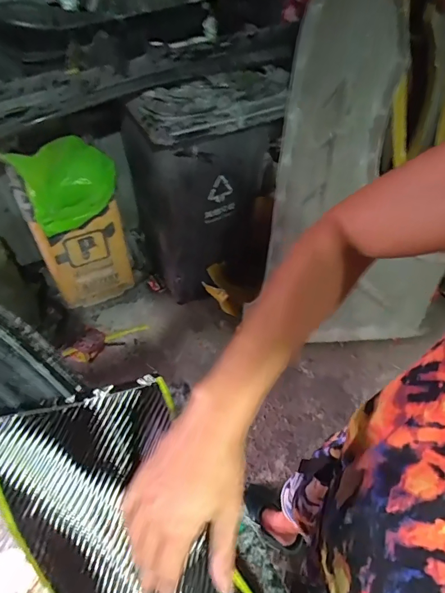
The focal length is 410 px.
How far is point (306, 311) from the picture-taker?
38.2 centimetres

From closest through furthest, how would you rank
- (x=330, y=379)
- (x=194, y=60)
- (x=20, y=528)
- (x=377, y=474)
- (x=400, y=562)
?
(x=400, y=562) → (x=377, y=474) → (x=20, y=528) → (x=194, y=60) → (x=330, y=379)

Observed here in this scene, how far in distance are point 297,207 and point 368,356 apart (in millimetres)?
710

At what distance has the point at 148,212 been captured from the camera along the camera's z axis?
5.522ft

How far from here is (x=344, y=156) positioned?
1.281m

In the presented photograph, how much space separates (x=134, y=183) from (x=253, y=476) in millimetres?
1286

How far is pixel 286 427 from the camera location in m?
1.481

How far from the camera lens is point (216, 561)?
12.50 inches

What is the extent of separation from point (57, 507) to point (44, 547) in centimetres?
3.2

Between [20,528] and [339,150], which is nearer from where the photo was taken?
[20,528]

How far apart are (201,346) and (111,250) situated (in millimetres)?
513

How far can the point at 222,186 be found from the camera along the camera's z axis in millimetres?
1384

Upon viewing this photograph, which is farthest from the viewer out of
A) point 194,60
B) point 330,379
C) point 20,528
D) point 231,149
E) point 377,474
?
point 330,379

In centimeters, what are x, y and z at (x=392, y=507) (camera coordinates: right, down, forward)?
(12.6, 15.6, 30.2)

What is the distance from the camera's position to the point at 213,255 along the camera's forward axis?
63.92 inches

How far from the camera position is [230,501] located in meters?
0.323

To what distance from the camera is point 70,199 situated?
117.7 cm

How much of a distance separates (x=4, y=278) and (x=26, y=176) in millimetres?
424

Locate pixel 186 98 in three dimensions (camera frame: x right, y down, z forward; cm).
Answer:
(-9.5, -52.9, 109.0)

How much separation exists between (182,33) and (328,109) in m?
0.477

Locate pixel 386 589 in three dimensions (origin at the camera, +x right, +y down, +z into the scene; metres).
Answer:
(0.127, 0.227, 0.316)

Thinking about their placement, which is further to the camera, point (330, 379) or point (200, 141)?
point (330, 379)

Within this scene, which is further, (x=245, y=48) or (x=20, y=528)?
(x=245, y=48)
